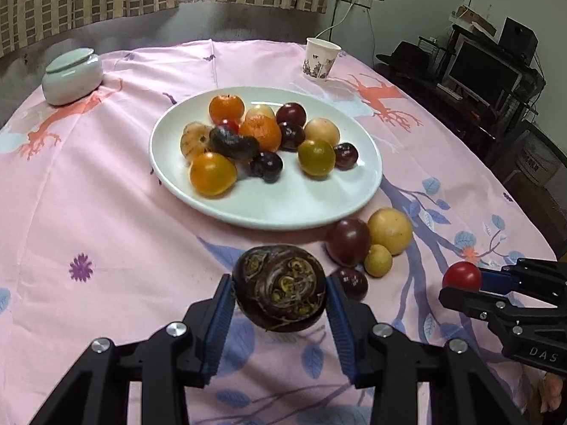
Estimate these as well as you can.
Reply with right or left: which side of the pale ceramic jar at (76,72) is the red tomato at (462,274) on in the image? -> right
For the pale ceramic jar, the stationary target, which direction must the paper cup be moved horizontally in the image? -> left
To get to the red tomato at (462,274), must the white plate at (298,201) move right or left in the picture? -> right
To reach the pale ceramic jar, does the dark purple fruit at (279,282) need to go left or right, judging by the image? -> left
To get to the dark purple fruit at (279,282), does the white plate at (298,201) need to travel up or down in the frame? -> down
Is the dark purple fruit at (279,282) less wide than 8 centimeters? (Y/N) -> Y
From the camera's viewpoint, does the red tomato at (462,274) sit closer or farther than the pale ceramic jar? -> closer
